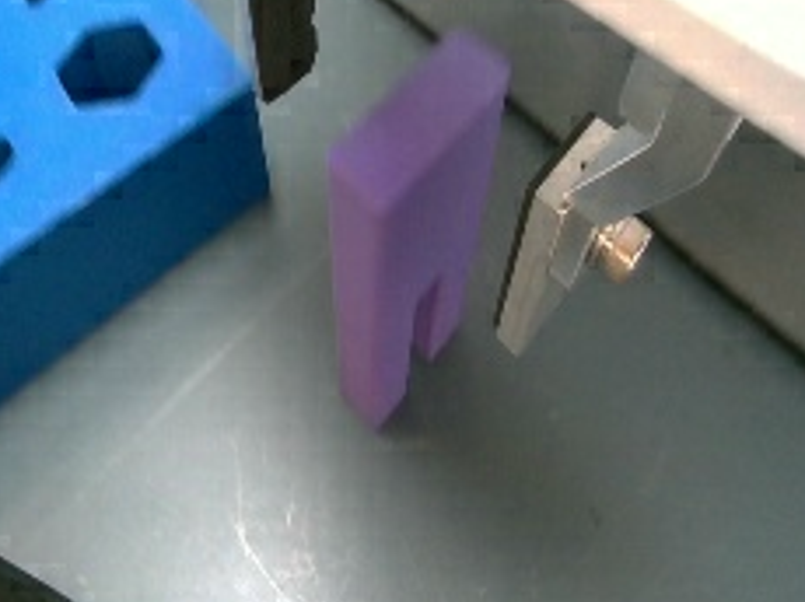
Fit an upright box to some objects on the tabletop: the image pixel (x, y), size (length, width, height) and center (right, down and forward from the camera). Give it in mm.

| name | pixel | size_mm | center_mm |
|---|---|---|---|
| purple block | [407, 190] | [54, 21, 100] | [3, -9, 181] |

